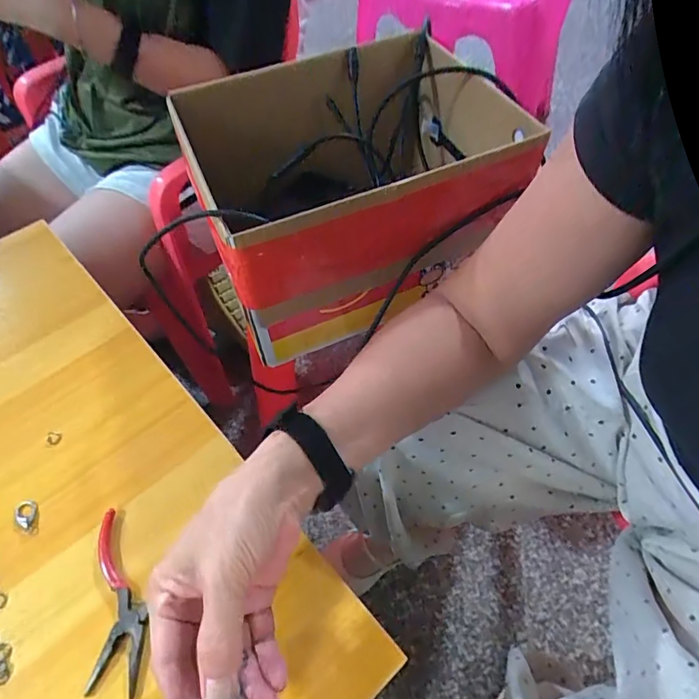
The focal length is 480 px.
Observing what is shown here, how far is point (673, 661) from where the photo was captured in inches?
13.25

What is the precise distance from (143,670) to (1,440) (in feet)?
0.770

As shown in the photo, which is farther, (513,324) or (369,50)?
(369,50)

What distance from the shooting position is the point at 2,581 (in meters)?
0.343

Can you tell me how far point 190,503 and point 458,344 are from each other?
24.3 cm

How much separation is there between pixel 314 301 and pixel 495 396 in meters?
0.183

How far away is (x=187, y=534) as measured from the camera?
10.59 inches

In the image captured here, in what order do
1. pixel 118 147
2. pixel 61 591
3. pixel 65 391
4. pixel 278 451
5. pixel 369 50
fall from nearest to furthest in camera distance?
pixel 278 451
pixel 61 591
pixel 65 391
pixel 369 50
pixel 118 147

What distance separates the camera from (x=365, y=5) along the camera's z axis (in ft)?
4.025

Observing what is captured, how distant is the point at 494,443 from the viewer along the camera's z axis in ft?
1.448

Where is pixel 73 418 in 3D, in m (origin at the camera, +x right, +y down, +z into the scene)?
(-0.240, 0.060, 0.418)

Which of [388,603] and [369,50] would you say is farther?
[388,603]

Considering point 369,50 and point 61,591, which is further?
point 369,50

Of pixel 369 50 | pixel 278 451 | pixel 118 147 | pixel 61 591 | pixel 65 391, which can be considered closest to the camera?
pixel 278 451

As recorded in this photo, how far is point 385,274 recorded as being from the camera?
17.53 inches

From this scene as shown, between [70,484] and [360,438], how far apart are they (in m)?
0.241

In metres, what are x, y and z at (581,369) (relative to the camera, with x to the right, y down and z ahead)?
(0.217, 0.019, 0.450)

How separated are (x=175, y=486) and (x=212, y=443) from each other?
43 millimetres

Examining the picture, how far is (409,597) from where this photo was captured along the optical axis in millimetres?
780

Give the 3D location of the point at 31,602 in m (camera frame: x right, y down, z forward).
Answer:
(-0.222, 0.176, 0.335)

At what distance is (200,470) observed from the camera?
1.274ft

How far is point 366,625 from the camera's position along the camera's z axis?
1.053 feet

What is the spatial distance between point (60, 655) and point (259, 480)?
0.191m
